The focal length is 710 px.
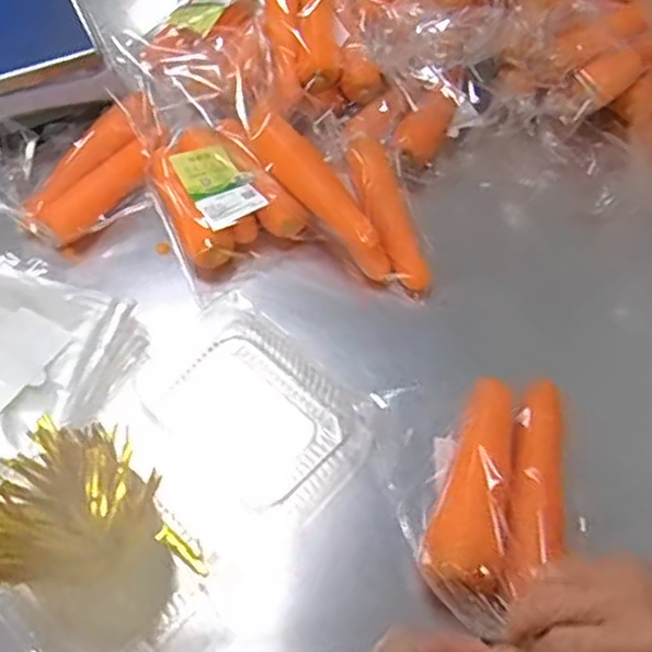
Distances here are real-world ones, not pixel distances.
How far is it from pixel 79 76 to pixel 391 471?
0.53 metres

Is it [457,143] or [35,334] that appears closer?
[35,334]

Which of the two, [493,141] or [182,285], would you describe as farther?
[493,141]

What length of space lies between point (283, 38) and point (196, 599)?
56.1 cm

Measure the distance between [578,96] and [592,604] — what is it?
0.55 m

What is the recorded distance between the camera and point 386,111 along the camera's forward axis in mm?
745

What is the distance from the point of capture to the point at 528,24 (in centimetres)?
74.6

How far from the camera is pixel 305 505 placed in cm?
59.6

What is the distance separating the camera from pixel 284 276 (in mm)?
691

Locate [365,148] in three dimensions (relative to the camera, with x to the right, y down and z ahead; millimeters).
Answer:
(39, -177, 687)

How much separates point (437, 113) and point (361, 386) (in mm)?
305

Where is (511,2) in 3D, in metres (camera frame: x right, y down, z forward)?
(0.201, -0.351, 0.735)

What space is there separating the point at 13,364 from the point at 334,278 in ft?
0.99

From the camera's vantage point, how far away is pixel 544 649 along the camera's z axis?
417 millimetres

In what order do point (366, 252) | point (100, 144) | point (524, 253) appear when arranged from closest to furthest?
1. point (366, 252)
2. point (100, 144)
3. point (524, 253)

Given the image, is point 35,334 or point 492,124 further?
point 492,124

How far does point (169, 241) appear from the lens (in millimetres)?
715

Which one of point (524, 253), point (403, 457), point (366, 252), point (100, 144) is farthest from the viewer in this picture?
point (524, 253)

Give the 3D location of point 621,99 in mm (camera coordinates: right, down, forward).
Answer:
(357, -274, 832)

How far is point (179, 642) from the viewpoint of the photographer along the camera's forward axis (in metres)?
0.55

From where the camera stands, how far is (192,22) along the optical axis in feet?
2.76

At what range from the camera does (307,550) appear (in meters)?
0.59

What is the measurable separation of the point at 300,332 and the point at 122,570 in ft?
0.80
